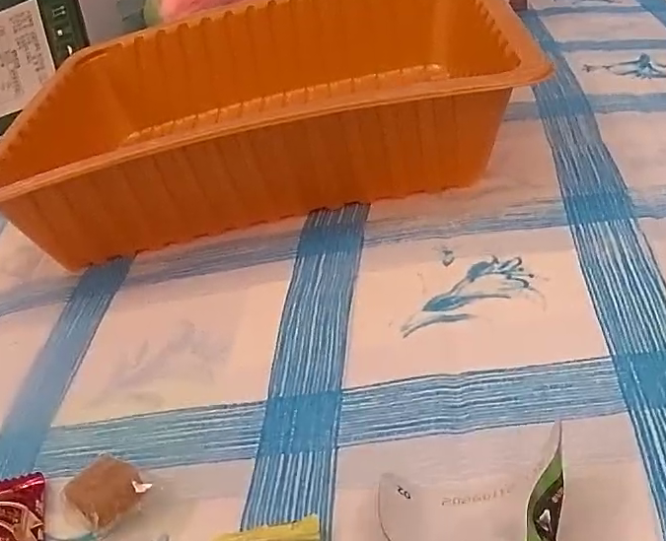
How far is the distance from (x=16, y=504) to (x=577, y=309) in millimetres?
201

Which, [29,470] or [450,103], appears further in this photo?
[450,103]

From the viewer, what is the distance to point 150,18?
25.02 inches

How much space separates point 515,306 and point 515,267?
0.082ft

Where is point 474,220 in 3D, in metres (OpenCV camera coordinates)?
(0.059, -0.022, 0.313)

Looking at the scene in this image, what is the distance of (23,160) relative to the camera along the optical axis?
1.212 feet

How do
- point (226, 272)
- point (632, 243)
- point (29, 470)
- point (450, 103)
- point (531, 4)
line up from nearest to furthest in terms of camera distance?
point (29, 470), point (632, 243), point (450, 103), point (226, 272), point (531, 4)

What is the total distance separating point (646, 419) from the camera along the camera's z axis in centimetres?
19.9

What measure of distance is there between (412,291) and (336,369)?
4.7 cm

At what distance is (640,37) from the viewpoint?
0.49 m

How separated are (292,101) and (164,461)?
29.1 cm

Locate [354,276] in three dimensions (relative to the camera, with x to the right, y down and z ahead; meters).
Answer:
(0.009, 0.002, 0.295)

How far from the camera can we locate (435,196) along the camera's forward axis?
336 mm

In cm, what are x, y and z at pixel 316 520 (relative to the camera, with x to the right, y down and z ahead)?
(-0.6, 6.7, 19.3)

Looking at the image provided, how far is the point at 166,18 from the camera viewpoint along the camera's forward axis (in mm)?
578

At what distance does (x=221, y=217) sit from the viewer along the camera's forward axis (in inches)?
13.51

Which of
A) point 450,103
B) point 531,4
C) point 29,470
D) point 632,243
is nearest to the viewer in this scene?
point 29,470

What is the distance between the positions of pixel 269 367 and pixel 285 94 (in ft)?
0.86

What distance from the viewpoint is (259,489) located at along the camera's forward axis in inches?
8.37

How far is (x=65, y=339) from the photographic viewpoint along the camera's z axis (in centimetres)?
31.1

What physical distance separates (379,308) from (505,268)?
5.1 cm

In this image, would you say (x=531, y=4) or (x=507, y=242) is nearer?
(x=507, y=242)
